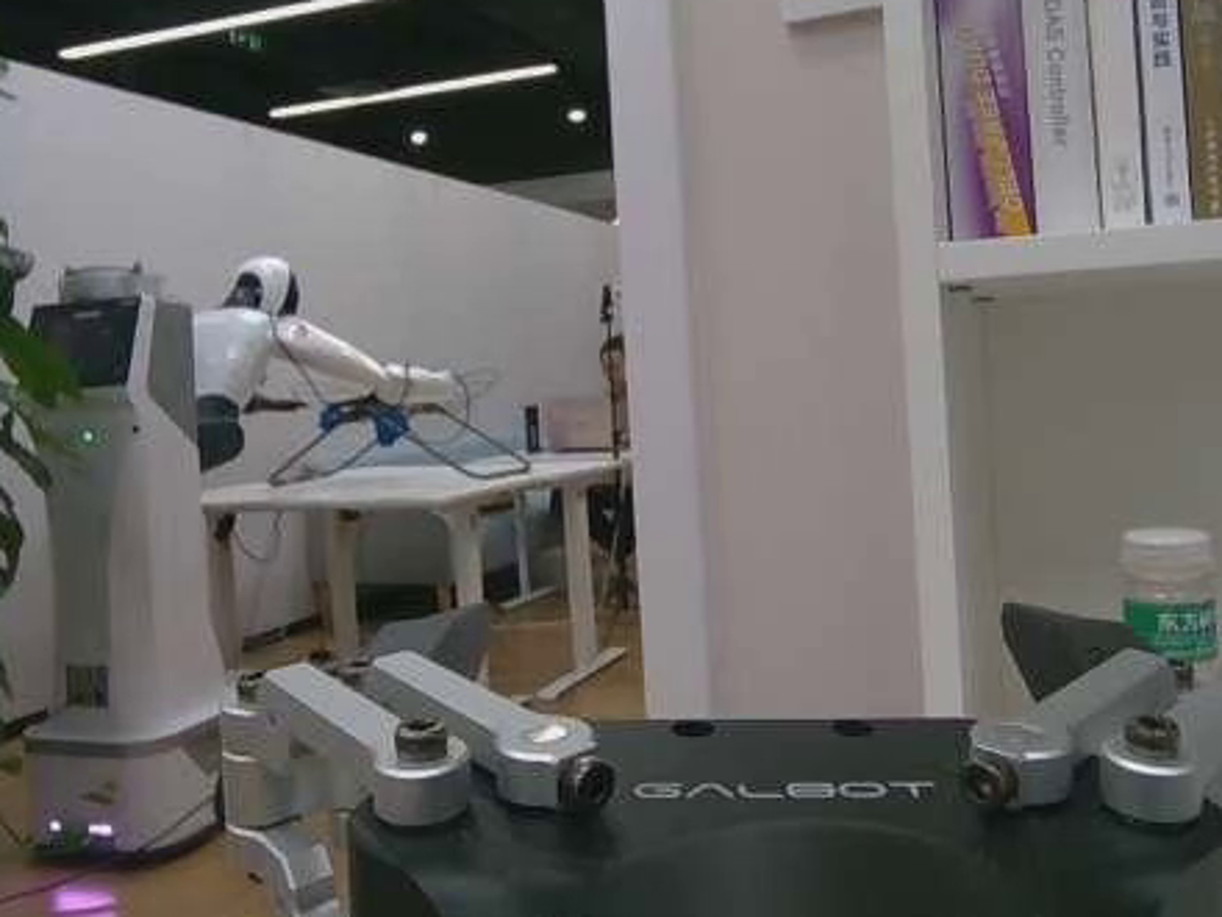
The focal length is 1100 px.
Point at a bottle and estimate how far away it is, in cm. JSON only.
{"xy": [1167, 607], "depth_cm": 49.4}
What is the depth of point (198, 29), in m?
6.840
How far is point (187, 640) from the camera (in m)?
2.514
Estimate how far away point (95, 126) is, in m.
3.869
